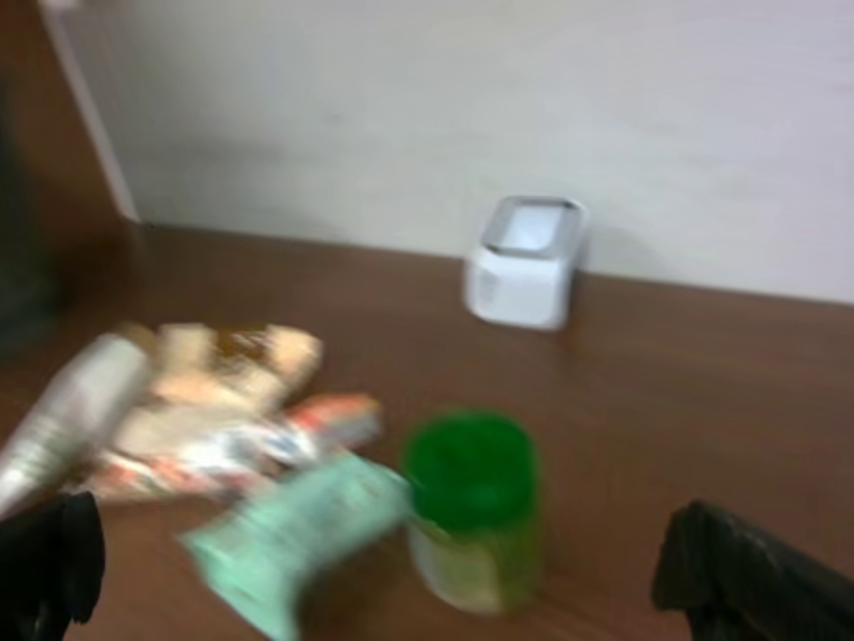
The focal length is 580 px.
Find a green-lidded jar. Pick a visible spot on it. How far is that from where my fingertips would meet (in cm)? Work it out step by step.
Where the fingertips would meet: pixel (372, 530), depth: about 9.5 cm
Green-lidded jar: pixel (468, 456), depth: about 28.5 cm
Ahead = object depth - fingertip depth = 28.5 - 9.5 = 19.0 cm
Right of the fingertips: about 4.7 cm
Down from the fingertips: about 3.3 cm
Total distance = sqrt(ahead^2 + right^2 + down^2) = sqrt(19.0^2 + 4.7^2 + 3.3^2) = 19.8 cm
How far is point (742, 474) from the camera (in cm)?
35.9
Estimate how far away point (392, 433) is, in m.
0.44
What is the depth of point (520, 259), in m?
0.54
